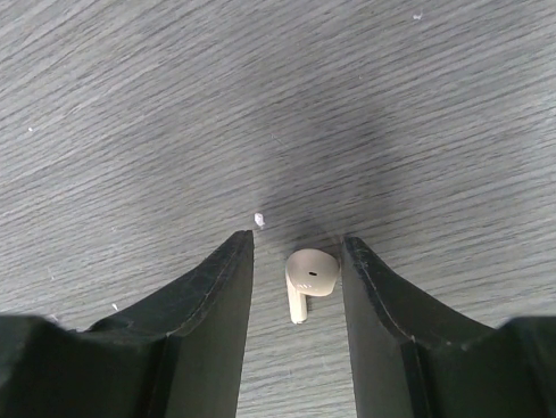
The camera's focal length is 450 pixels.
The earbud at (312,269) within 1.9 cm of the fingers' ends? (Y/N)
Y
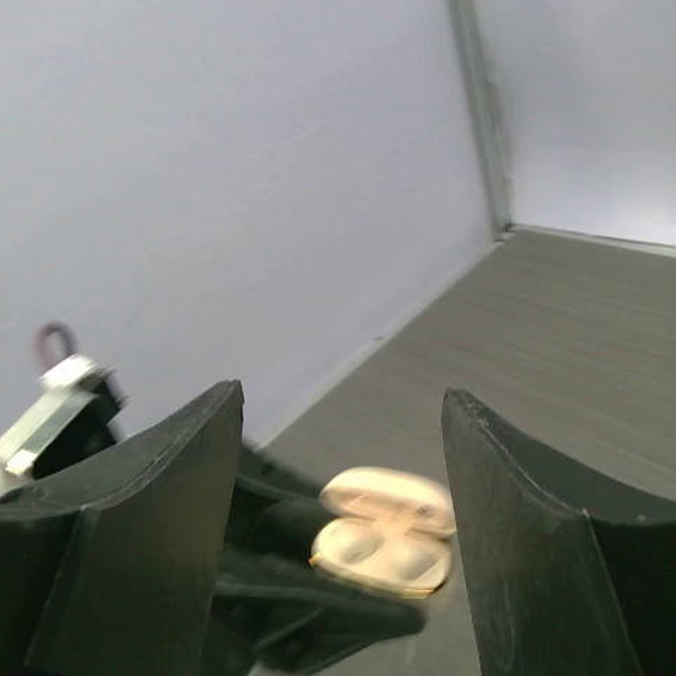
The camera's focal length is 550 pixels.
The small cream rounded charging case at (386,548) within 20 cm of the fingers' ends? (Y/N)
Y
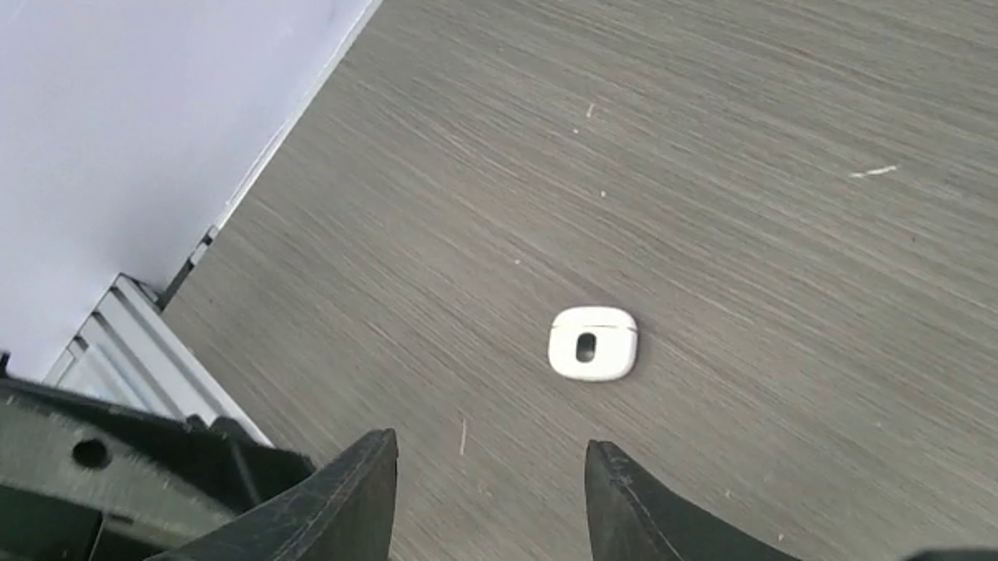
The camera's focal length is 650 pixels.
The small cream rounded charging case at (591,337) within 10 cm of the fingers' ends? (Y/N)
N
